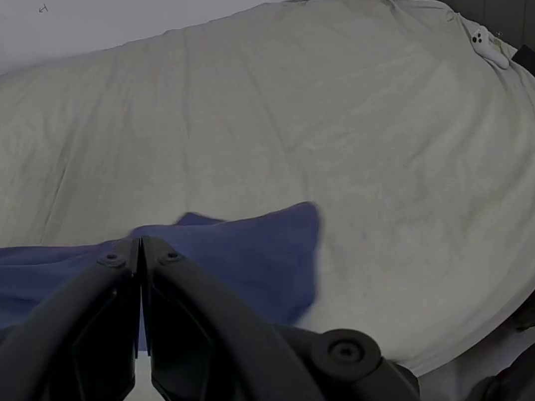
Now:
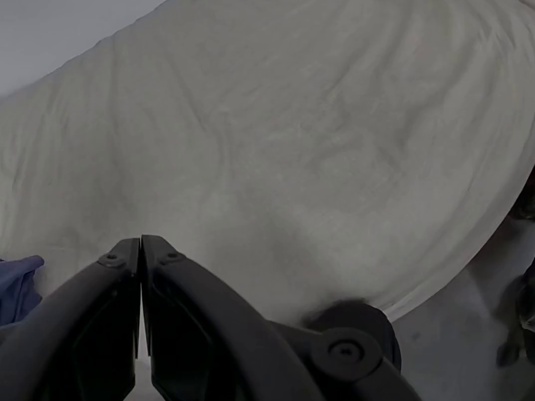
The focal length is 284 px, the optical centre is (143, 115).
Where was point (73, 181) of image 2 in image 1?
[134, 175]
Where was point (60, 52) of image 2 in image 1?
[122, 31]
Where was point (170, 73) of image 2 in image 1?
[252, 90]
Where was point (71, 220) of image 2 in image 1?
[128, 218]
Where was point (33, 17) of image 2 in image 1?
out of view
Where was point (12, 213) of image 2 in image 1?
[54, 190]
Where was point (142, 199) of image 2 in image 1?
[216, 218]
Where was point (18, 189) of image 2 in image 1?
[64, 165]
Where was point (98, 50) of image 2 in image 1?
[166, 41]
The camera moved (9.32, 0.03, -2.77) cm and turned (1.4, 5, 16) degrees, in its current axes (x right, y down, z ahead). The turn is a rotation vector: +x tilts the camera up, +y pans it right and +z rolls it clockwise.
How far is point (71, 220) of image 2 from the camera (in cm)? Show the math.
Match in image 1: (128, 218)
Lens distortion: too large to triangulate
Depth by eye ≈ 38.4 cm
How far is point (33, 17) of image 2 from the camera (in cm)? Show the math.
Match in image 1: out of view, so can't triangulate
Depth by eye ≈ 120.1 cm
